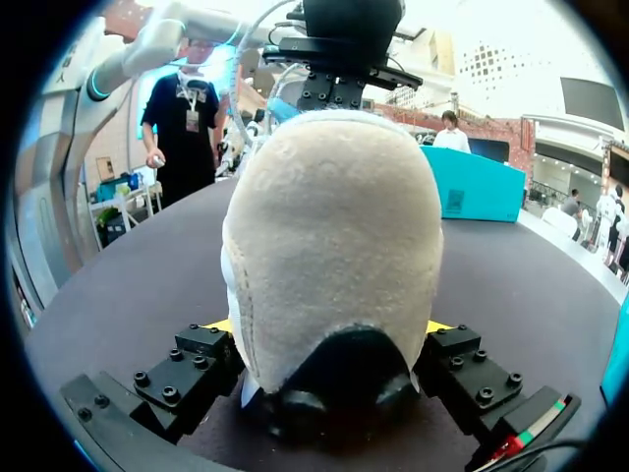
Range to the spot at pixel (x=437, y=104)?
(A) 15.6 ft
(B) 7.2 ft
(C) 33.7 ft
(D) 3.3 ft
(A)
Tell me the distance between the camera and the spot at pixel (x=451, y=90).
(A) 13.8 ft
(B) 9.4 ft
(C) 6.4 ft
(A)
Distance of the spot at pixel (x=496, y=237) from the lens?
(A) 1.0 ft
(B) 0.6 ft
(A)
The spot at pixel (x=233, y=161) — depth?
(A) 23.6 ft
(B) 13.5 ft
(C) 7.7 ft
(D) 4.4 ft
(B)
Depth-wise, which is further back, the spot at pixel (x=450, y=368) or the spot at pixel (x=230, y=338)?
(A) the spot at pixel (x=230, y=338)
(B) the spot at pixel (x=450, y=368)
(A)
